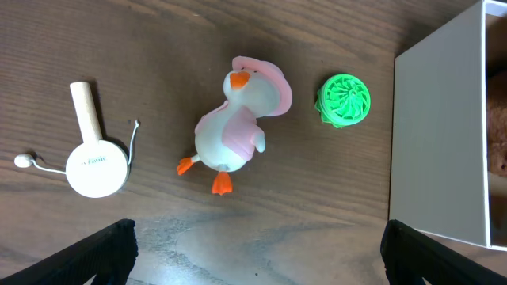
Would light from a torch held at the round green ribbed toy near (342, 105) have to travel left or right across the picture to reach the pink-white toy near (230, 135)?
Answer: Left.
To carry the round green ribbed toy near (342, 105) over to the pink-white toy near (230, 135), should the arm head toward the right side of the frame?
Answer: No.
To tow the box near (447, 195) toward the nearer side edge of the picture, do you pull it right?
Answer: Yes.
